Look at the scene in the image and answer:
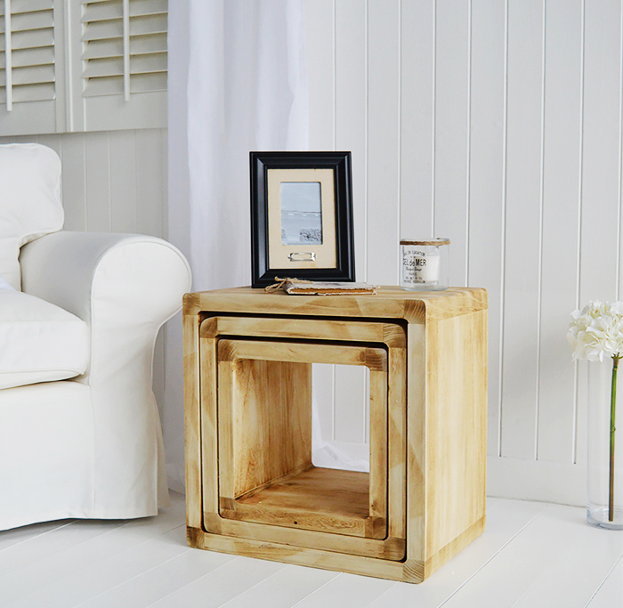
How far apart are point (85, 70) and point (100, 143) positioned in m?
0.21

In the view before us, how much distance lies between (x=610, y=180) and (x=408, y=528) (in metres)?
0.86

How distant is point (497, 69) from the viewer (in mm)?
1666

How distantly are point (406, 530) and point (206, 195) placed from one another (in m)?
0.96

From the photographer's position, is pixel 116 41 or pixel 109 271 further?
pixel 116 41

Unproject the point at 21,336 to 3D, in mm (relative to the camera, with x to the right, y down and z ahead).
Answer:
(-530, 60, 1376)

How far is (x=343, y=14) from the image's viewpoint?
181 centimetres

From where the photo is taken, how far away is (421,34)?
1735 millimetres

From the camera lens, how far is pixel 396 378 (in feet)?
4.06

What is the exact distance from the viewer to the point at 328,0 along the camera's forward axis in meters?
1.82

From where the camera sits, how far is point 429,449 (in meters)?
1.23

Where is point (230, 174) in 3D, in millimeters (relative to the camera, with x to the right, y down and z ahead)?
(-195, -313, 1821)

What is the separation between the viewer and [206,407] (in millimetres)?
1396

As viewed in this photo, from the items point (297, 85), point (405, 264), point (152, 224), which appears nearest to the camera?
point (405, 264)

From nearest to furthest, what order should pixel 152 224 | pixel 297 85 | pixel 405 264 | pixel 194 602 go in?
pixel 194 602, pixel 405 264, pixel 297 85, pixel 152 224

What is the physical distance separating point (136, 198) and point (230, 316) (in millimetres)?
850

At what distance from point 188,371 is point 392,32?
943 mm

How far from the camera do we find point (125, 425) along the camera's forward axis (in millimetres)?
1522

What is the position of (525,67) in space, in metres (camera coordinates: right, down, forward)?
(0.47, -0.52, 1.64)

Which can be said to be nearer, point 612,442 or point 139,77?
point 612,442

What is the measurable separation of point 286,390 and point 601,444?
0.64 meters

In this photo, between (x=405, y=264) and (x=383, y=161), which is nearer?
(x=405, y=264)

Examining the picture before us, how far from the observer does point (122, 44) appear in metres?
2.06
